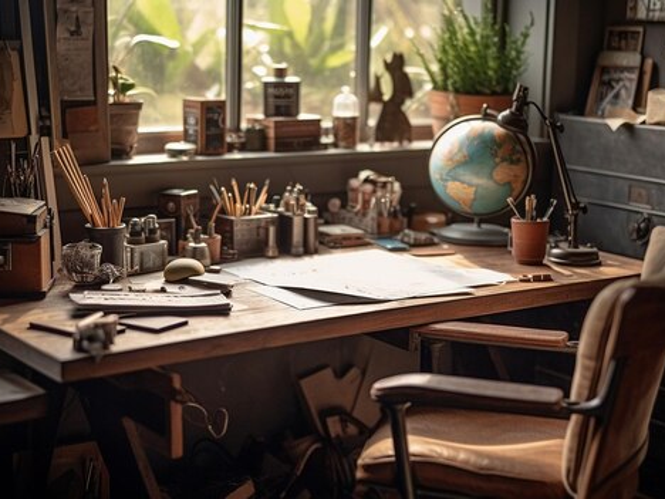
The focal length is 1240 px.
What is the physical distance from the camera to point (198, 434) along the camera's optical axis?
12.5 feet

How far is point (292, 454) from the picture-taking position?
12.5 ft

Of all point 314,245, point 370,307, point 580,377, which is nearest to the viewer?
point 580,377

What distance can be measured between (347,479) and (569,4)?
1.78m

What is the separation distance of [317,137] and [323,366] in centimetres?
75

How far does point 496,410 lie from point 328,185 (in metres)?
1.60

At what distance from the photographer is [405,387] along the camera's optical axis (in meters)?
2.64

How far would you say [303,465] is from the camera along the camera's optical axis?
374cm

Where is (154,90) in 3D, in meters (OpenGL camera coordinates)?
(-0.57, 0.51, -3.95)

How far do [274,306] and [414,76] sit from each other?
1658 mm

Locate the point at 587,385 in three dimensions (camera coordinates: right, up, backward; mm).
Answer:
(530, -283, -2597)

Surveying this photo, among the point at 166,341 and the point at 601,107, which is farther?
the point at 601,107

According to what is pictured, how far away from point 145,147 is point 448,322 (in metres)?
1.23

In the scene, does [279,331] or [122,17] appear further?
[122,17]

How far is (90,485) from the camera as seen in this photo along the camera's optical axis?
3.42m

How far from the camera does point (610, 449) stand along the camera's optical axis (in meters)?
2.60

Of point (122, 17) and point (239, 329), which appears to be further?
point (122, 17)

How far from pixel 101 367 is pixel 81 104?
1.15 m

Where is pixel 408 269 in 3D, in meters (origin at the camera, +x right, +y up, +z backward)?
(0.22, -0.06, -3.55)

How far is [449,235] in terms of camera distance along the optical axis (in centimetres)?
396

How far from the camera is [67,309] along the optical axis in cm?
302

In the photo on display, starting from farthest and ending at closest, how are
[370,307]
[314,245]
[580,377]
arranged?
[314,245] → [370,307] → [580,377]

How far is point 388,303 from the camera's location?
316cm
